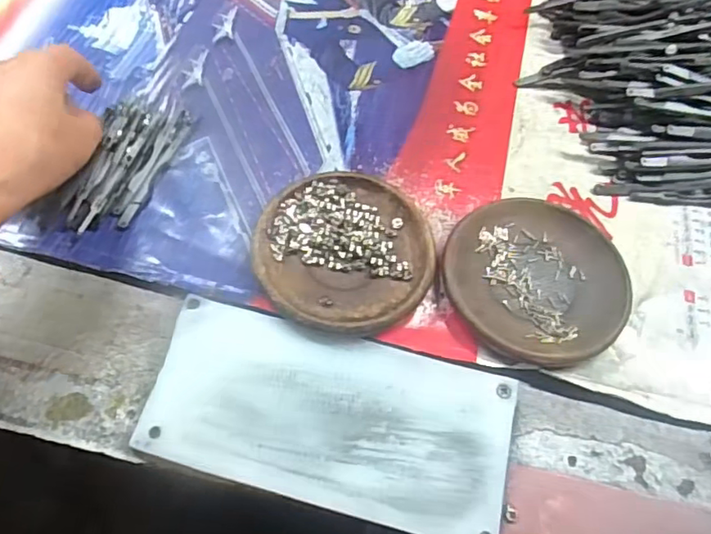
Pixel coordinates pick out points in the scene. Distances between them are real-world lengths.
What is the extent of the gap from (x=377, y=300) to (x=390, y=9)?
0.284 meters

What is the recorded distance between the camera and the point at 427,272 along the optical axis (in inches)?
13.88

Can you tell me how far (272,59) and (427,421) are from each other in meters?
0.305

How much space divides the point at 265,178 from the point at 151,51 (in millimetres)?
155

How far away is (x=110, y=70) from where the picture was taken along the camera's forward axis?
0.438m

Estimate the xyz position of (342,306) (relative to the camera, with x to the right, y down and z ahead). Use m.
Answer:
(-0.008, 0.024, 0.346)

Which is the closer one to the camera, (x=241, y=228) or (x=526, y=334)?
(x=526, y=334)

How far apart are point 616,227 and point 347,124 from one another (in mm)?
205

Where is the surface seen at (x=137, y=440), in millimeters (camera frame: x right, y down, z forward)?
(-116, 92, 306)

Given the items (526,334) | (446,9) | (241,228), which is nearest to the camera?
(526,334)

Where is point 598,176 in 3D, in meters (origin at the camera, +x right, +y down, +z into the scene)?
(0.177, -0.066, 0.420)

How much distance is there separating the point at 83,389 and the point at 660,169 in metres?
0.402

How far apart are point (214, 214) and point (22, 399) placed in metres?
0.155

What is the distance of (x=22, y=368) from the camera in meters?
0.328

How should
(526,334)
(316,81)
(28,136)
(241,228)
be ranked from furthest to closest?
(316,81) → (241,228) → (526,334) → (28,136)

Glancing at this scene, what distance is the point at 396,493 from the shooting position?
11.86 inches

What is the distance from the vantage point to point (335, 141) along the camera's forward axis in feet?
1.386

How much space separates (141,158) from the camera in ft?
1.299

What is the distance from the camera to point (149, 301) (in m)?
0.352

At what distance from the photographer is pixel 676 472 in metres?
0.321

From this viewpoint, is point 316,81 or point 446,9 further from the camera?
point 446,9

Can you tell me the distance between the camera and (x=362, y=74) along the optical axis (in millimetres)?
458

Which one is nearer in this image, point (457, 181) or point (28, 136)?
point (28, 136)
